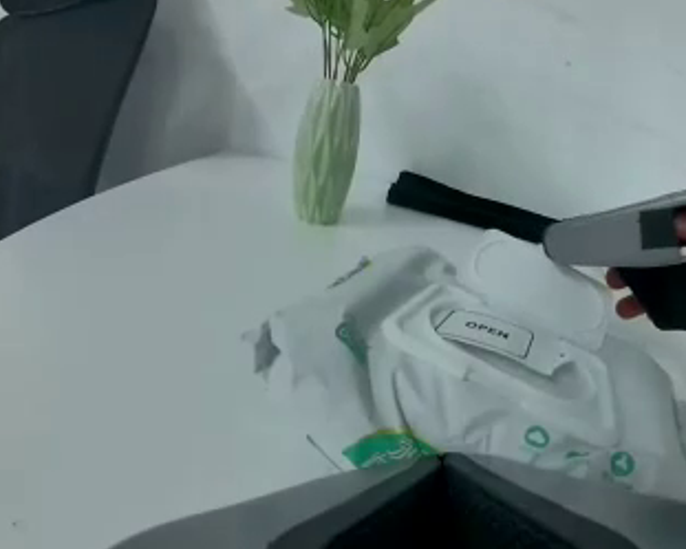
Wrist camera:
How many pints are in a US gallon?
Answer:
There are 8 pints in a US gallon.
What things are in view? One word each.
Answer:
Table, vase, leaves, pack, gripper, fingers, wall
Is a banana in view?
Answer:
No, there's no banana in view.
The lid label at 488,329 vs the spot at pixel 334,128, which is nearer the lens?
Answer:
The lid label at 488,329, by the look of it.
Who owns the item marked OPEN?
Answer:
Can't tell from the photo.
